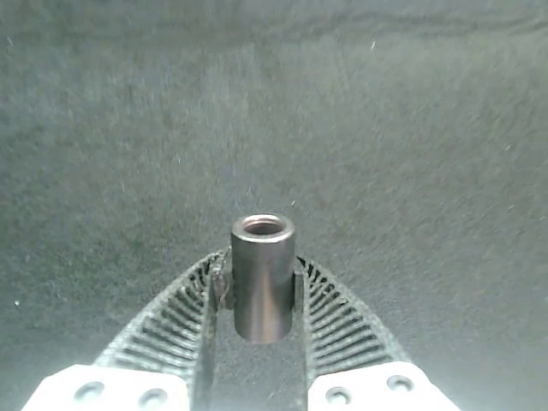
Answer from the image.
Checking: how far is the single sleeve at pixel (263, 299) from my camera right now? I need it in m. about 0.116 meters
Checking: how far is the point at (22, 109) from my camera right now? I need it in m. about 0.183 meters
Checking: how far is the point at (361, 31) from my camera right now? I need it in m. about 0.241 meters
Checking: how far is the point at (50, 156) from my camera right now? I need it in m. about 0.180 meters
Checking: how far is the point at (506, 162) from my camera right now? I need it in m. about 0.239 meters
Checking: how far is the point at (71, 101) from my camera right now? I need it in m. about 0.189 meters
